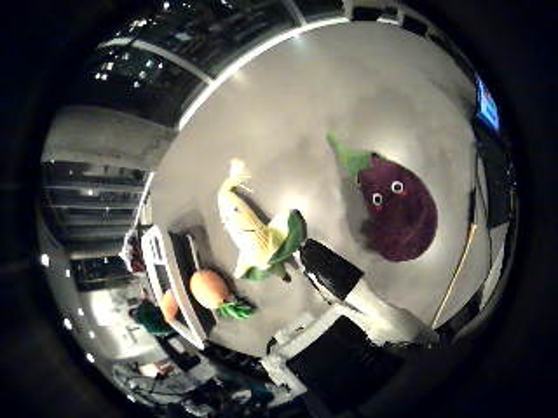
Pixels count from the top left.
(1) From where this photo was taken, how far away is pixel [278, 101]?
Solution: 0.253 meters
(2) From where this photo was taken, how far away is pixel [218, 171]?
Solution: 0.323 meters
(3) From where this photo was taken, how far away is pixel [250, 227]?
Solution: 0.212 meters
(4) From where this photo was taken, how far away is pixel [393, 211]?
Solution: 0.110 meters
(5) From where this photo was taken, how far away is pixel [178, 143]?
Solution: 0.452 meters
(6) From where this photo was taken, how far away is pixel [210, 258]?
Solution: 0.335 meters
